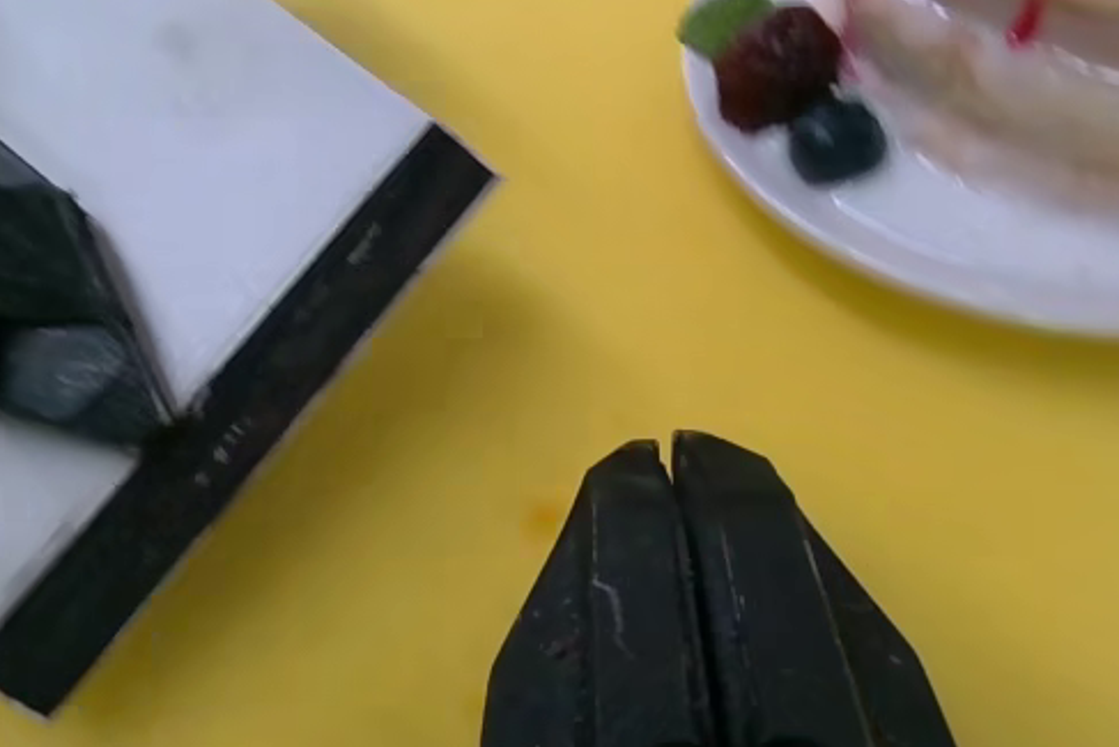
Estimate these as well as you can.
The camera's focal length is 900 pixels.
**Question:** How long is the black striking strip near (196, 467) in reality? No need to be exact. Answer in a sentence.
**Answer:** Physically, the black striking strip near (196, 467) is about 82 mm in length.

**Question:** What's the distance to the black striking strip near (196, 467) from the camera position? No need to be exact. Answer in a sentence.
**Answer:** Measured from the camera, the black striking strip near (196, 467) is 104 mm away.

